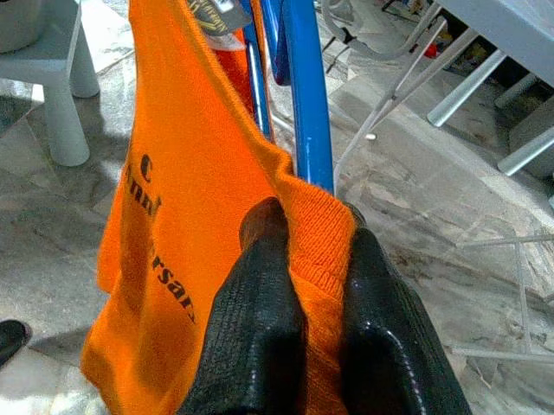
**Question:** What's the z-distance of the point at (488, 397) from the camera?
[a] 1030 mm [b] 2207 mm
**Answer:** [a]

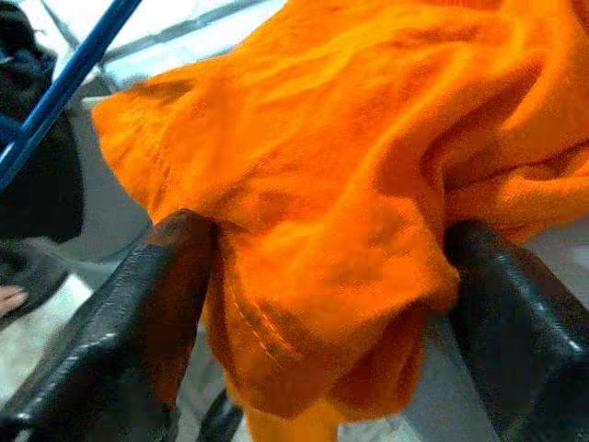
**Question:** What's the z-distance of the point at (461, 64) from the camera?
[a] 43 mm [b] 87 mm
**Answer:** [b]

